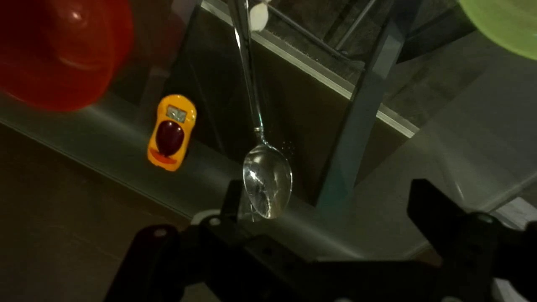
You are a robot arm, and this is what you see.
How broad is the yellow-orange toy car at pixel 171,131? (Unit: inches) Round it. The physical width of the yellow-orange toy car at pixel 171,131 comes out to 1 inch.
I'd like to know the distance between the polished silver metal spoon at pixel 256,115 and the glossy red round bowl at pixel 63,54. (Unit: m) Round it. The straight-line distance between the polished silver metal spoon at pixel 256,115 and the glossy red round bowl at pixel 63,54 is 0.16 metres.
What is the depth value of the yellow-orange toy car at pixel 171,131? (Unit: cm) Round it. Looking through the camera, the yellow-orange toy car at pixel 171,131 is about 25 centimetres away.
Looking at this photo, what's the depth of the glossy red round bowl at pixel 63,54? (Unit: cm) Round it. Relative to the camera, the glossy red round bowl at pixel 63,54 sits at a depth of 24 centimetres.
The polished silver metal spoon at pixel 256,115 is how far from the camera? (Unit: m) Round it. The polished silver metal spoon at pixel 256,115 is at a depth of 0.25 metres.
